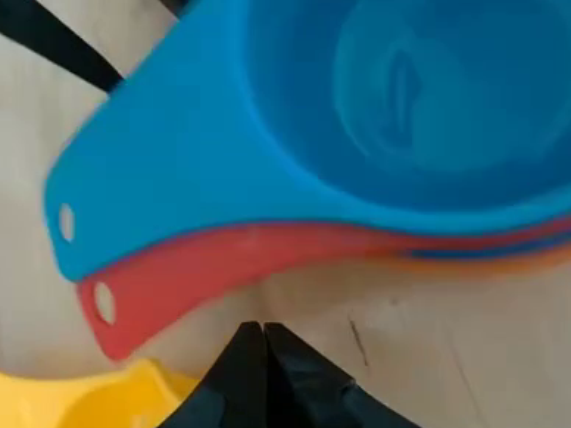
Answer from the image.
[request] on the wrist cam picture how far up or down is the light blue measuring cup @ (427, 113) from where the fingers aim
[cm]
[reply] 4.7 centimeters up
[request] Identify whether the light blue measuring cup @ (427, 113) is left or right of the gripper in the image.
[reply] Right
[request] Along the approach direction, how far must the gripper still advance to reach the light blue measuring cup @ (427, 113) (cm)?
[reply] About 3.5 centimeters
